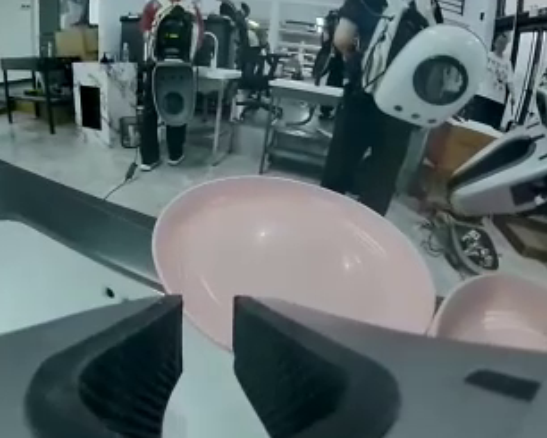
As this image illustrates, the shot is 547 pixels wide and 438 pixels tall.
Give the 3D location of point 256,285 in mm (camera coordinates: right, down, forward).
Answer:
(-15, 62, 254)

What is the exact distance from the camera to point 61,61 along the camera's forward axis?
75.63 inches

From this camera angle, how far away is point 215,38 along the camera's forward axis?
6.692 feet

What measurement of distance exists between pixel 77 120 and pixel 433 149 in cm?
323.0

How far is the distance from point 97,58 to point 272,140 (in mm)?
2317

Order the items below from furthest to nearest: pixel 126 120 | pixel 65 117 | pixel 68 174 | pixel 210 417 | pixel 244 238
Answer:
pixel 65 117 > pixel 126 120 > pixel 68 174 > pixel 244 238 > pixel 210 417

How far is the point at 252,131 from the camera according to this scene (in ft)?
8.143

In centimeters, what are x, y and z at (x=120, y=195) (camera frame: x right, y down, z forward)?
(-101.4, -13.2, 160.3)

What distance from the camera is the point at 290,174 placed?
235.1cm

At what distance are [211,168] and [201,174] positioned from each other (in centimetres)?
15.1

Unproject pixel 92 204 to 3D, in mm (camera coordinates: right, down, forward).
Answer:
(-219, -11, 280)

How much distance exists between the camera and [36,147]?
1.885 m

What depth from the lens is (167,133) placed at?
198.0 centimetres

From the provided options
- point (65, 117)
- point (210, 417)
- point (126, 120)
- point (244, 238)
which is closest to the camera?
point (210, 417)

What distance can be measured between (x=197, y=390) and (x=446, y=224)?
2096 millimetres

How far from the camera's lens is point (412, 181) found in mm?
2433

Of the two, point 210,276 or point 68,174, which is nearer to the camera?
point 210,276

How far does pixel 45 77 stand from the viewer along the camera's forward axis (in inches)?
72.70

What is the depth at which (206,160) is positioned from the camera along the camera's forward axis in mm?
2326

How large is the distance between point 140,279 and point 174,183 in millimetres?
1782

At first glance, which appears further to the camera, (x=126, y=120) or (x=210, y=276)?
(x=126, y=120)

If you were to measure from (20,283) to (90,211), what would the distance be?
11.5 cm

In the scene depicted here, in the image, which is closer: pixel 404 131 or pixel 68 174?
pixel 404 131
